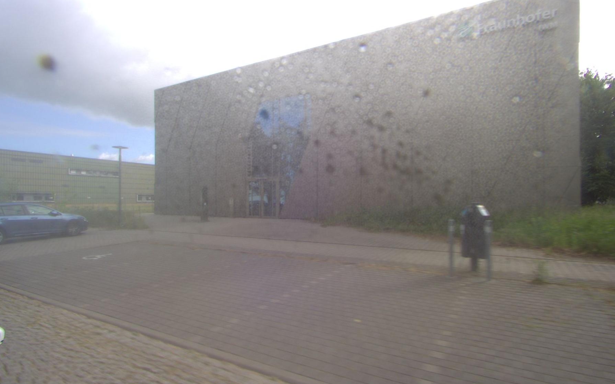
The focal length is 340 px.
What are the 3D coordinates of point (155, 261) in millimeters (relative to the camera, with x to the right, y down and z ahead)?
(-3871, 1699, 8474)

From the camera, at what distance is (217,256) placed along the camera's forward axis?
9.14m

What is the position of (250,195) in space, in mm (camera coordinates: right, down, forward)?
(-3919, 239, 23137)

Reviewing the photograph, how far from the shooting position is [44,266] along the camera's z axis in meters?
7.98

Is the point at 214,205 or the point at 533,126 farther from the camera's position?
the point at 214,205

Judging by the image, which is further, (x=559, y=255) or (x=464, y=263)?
(x=559, y=255)

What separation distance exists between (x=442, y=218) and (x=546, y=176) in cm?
525

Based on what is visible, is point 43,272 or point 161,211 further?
point 161,211

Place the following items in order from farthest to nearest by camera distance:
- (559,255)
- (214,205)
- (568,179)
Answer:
(214,205), (568,179), (559,255)

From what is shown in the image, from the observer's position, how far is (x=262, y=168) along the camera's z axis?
4774cm

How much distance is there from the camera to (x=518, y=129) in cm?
1496

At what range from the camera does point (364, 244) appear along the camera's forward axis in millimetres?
10729

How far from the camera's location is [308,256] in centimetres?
884

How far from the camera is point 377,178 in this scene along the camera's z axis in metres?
18.1

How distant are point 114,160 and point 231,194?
224 feet

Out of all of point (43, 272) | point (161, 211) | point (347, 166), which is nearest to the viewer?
point (43, 272)

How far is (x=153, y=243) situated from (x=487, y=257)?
10182 millimetres

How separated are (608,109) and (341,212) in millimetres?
39219

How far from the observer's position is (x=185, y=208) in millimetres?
25734

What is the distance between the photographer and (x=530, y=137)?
14.7 m

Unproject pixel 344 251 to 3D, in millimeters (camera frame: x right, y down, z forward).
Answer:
(1051, 1625, 9596)

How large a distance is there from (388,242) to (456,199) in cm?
691

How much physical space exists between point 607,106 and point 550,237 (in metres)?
40.1
